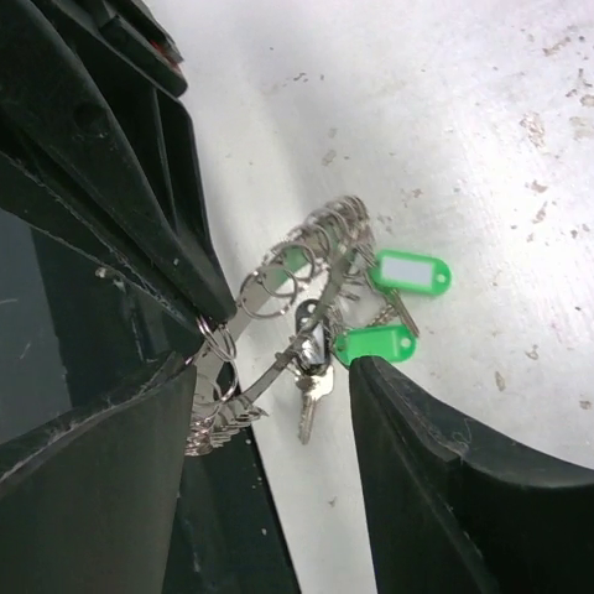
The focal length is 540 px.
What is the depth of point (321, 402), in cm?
34.2
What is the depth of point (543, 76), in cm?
31.1
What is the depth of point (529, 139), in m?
0.31
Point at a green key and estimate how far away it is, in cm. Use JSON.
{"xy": [405, 271], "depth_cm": 32.2}
